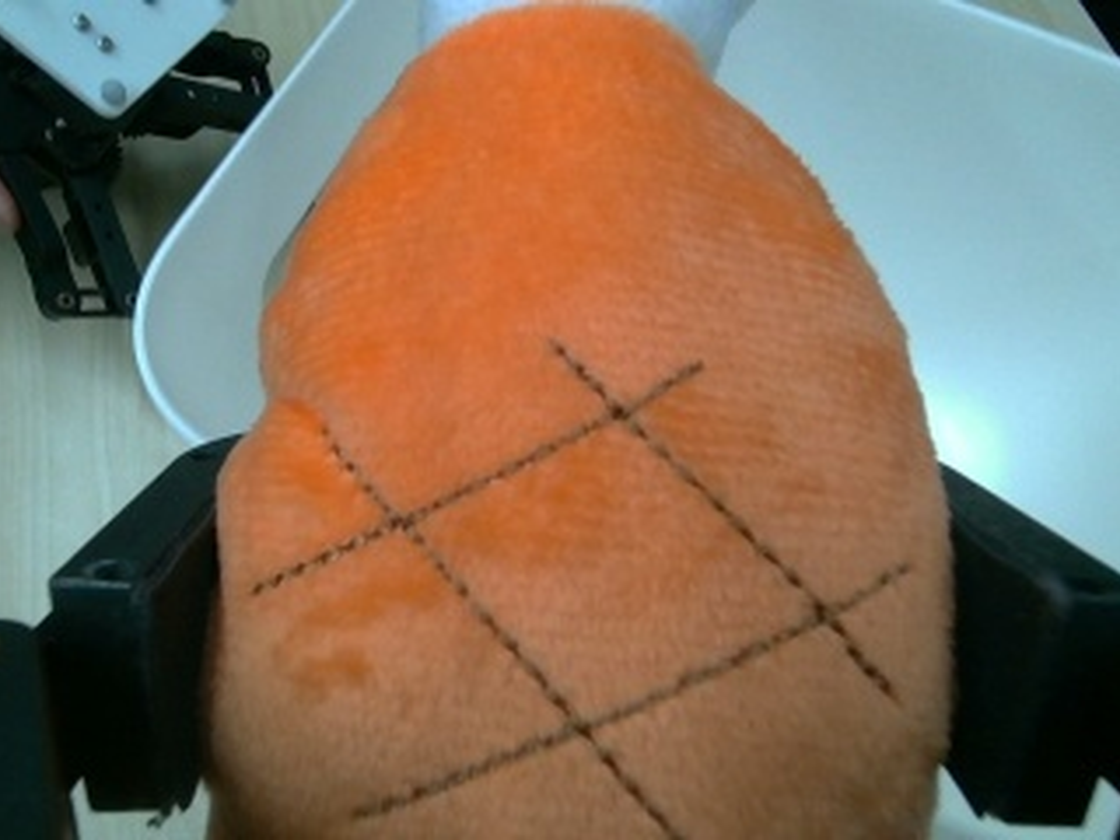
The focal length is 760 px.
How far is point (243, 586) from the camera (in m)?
0.065
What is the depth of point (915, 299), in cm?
28.6
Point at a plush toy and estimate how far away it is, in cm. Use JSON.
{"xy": [582, 621], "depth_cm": 5.5}
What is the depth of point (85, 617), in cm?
6.3
